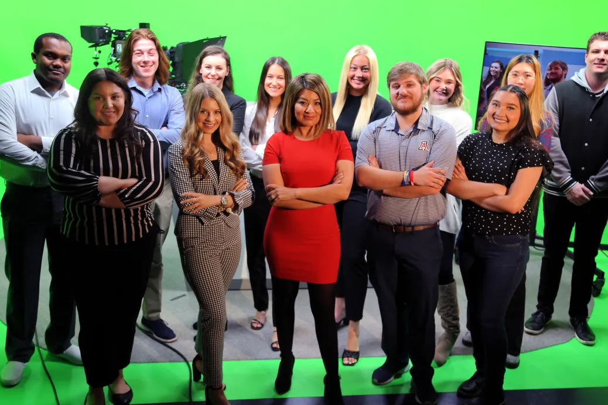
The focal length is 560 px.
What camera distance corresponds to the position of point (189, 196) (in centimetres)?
249

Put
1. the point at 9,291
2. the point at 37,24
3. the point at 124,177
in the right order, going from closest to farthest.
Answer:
1. the point at 124,177
2. the point at 9,291
3. the point at 37,24

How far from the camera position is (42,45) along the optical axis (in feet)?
8.58

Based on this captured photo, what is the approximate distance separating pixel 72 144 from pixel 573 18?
15.9ft

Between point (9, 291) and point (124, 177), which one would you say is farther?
point (9, 291)

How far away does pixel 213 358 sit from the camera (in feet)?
8.74

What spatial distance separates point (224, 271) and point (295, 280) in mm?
341

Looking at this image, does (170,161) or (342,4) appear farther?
(342,4)

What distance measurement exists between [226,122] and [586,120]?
2.30 metres

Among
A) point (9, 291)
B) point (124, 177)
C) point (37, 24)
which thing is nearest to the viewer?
point (124, 177)

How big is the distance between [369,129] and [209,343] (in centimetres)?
127

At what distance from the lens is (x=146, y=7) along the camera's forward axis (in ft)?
16.7

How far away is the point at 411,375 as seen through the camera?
297 cm

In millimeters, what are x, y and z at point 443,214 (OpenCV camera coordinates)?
(678, 58, 2729)

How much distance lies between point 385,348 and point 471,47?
11.6ft

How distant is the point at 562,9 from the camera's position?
528 cm

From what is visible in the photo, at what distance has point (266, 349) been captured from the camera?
133 inches

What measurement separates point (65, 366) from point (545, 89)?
415 centimetres

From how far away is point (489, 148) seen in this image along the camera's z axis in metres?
2.64

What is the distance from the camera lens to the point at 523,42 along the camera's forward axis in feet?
17.8

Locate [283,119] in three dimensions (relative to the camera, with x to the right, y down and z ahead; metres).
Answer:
(-0.10, -0.38, 2.62)

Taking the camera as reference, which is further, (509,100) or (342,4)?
(342,4)

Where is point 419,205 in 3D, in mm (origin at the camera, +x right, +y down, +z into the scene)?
(540, 12, 2642)
